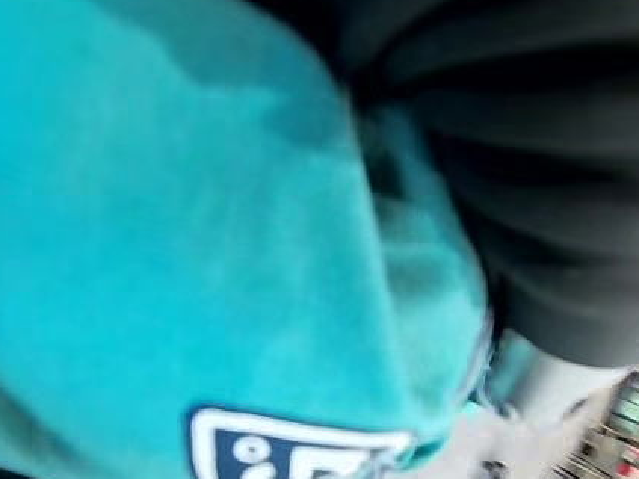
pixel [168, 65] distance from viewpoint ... 6.7 centimetres
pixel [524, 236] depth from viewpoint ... 7.4 centimetres
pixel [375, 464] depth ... 8.4 centimetres
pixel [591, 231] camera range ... 6.6 centimetres
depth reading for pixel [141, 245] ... 7.1 centimetres
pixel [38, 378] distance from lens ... 7.7 centimetres
